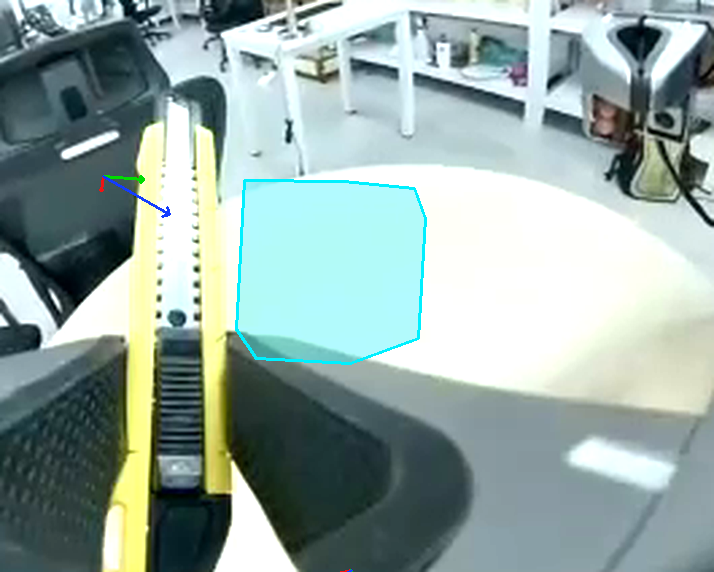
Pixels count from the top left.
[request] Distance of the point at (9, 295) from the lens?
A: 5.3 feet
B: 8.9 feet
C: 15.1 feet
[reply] A: 5.3 feet
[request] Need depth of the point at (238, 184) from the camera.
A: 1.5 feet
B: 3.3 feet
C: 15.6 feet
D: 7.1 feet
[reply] D: 7.1 feet
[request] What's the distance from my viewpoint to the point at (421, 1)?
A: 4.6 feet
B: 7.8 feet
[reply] B: 7.8 feet
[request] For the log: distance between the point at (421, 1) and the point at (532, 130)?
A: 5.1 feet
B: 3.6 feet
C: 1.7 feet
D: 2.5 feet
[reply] B: 3.6 feet
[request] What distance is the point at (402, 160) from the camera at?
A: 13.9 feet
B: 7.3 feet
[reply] B: 7.3 feet
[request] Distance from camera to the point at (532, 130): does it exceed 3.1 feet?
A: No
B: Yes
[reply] B: Yes
